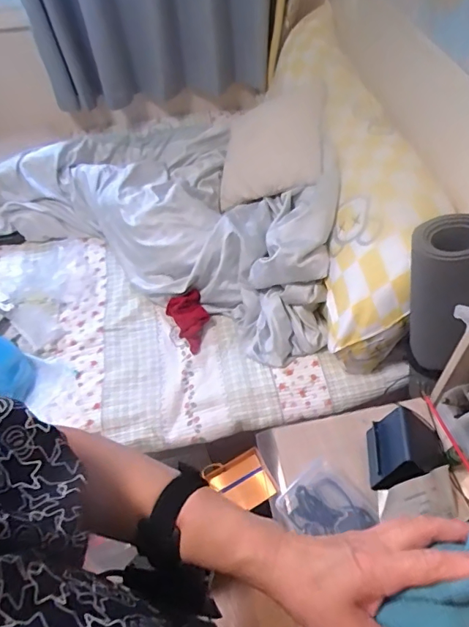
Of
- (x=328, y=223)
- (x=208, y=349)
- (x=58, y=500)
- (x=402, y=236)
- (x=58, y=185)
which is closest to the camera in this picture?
(x=58, y=500)

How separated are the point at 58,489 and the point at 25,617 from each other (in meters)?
0.10

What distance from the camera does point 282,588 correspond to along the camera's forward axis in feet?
1.04

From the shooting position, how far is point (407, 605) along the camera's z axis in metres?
0.30

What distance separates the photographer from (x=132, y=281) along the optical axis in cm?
145.4

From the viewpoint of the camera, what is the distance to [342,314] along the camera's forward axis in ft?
3.85

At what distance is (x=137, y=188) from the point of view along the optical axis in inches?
58.12

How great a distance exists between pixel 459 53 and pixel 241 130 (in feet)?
2.46

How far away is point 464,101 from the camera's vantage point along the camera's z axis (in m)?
1.06

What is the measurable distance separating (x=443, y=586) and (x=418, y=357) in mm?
751

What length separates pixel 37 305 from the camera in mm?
1378

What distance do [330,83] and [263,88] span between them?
0.919 ft

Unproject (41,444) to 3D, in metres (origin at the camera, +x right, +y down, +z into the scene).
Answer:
(-0.133, 0.091, 0.333)

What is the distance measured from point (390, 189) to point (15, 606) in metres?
1.16

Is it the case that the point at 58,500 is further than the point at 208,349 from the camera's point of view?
No

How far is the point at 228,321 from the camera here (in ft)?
4.45

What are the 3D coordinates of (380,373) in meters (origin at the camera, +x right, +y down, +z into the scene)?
(0.397, 0.162, 1.210)

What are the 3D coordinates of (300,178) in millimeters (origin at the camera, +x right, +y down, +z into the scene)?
(205, -418, 1389)

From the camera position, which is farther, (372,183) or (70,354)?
(70,354)

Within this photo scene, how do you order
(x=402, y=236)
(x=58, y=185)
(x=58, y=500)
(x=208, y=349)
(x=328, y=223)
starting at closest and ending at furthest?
1. (x=58, y=500)
2. (x=402, y=236)
3. (x=328, y=223)
4. (x=208, y=349)
5. (x=58, y=185)

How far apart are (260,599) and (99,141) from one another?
1.61 m

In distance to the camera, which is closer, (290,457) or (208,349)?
(290,457)

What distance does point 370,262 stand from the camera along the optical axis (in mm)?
1102
